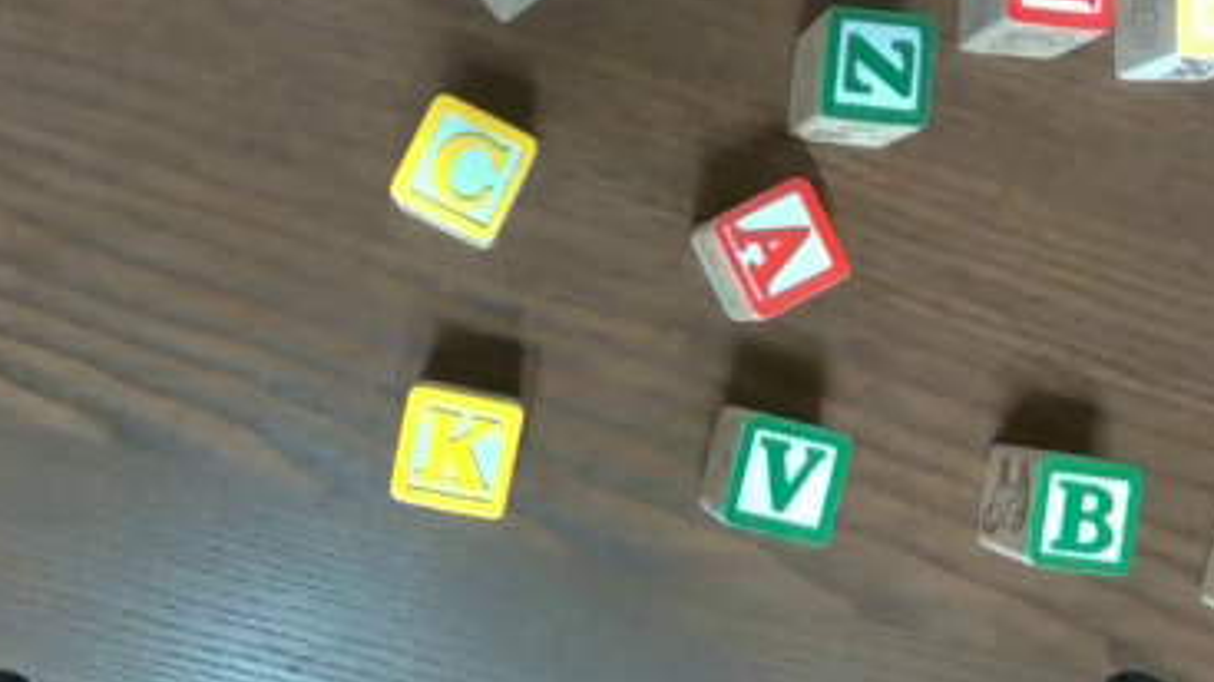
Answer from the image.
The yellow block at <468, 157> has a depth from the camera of 0.276 meters.
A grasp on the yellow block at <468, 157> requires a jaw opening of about 0.029 meters.
